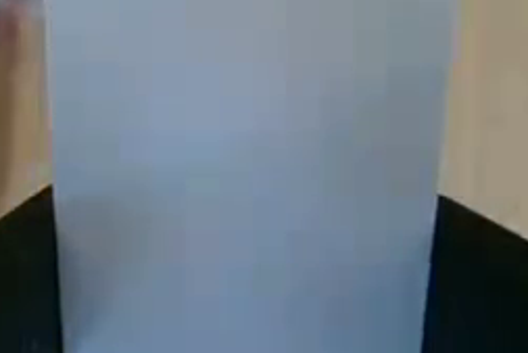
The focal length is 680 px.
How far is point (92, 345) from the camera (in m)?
0.091
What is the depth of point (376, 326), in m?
0.091
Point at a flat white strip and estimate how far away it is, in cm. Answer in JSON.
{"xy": [249, 86], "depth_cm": 8.6}
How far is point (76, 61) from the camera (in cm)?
8.6
